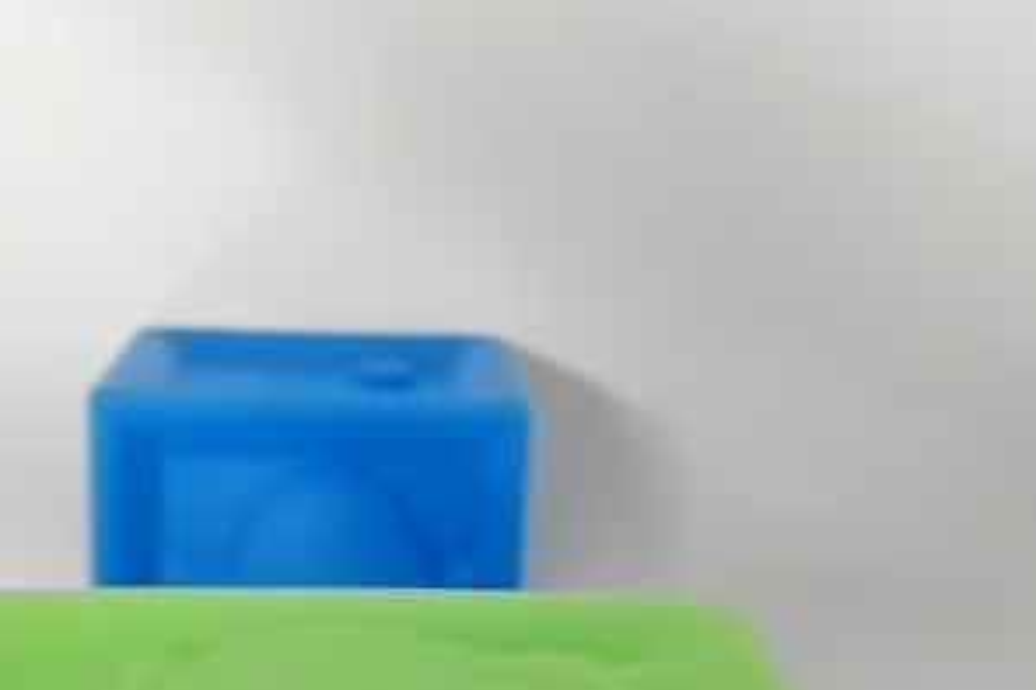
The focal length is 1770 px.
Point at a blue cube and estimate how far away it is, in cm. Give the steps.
Position in the image: (260, 457)
Opposite edges: (92, 454), (526, 460)
Apparent span = sqrt((526 - 92)**2 + (460 - 454)**2) = 434 px
True span ~ 5.3 cm
Distance from the camera = focal length * true span / apparent span = 1770 * 5.3 / 434 = 21.6 cm
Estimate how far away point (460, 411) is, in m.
0.218
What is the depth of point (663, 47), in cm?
25.2
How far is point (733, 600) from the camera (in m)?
0.275
